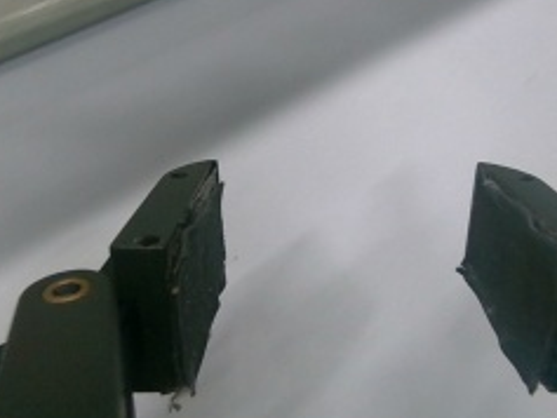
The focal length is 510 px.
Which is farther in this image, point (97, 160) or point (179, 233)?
point (97, 160)

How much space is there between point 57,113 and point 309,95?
74 mm

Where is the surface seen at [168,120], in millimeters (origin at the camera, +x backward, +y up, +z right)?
(-152, 26, -32)

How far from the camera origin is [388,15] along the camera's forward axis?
0.584 ft

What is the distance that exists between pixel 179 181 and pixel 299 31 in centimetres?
9.6

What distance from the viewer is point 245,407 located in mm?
116

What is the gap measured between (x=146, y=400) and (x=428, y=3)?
0.522 ft

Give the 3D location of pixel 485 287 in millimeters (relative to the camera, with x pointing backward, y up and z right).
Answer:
(-94, -15, 39)

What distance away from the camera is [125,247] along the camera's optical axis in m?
0.08

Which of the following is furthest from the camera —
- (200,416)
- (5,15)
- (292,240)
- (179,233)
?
(5,15)

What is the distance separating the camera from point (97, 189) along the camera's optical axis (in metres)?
0.14

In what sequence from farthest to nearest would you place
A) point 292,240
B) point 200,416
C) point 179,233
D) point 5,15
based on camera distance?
point 5,15 > point 292,240 > point 200,416 > point 179,233

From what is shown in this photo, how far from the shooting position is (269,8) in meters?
0.18

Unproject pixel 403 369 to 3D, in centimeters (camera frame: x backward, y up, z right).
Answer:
(-12.1, -3.9, 3.0)

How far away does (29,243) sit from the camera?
0.13m

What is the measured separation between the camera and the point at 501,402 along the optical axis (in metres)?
0.12

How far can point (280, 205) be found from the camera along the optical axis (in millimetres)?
141

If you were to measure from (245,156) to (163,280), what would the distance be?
78 millimetres

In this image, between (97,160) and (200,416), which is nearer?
(200,416)

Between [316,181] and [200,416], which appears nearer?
[200,416]

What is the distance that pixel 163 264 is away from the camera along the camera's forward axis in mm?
75

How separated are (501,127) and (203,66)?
0.316 feet
